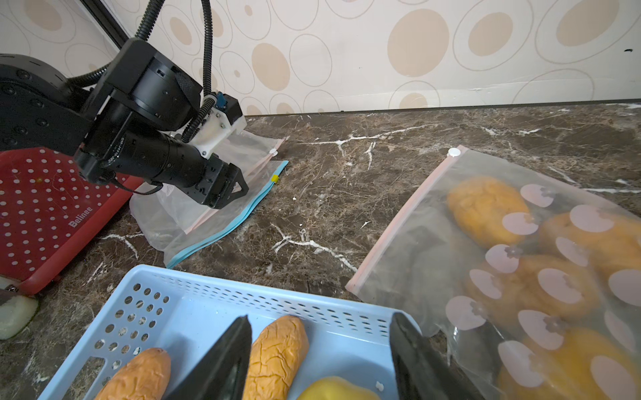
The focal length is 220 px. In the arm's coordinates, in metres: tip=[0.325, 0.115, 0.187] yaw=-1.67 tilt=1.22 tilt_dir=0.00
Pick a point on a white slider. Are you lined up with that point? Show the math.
White slider: pixel (454, 152)
Spot straight below the gripper: (367, 378)
Offset right in the picture ≈ 0.158 m
Offset up in the picture ≈ 0.236 m
Picture right, in the arm's axes = (cos(yaw), sin(yaw)) = (cos(-1.67), sin(-1.67)) = (-0.099, -0.995)
Picture up, in the arm's axes = (-sin(yaw), cos(yaw)) = (0.995, -0.099)
Move = offset right × picture right + offset up × picture up = 0.158 × (-0.099, -0.995) + 0.236 × (0.995, -0.099) = (0.219, -0.181) m
New position = tip + move = (0.325, 0.115) + (0.219, -0.181) = (0.544, -0.066) m
Length of the move = √(0.219² + (-0.181)²) = 0.284 m
Lined up (within 0.02 m)? 0.284 ≥ 0.02, so no
